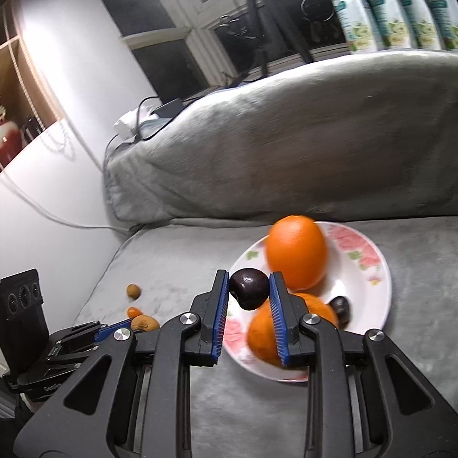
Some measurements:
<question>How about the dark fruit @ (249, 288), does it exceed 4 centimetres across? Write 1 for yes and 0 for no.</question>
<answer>0</answer>
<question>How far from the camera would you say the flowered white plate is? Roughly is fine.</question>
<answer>19 centimetres.</answer>
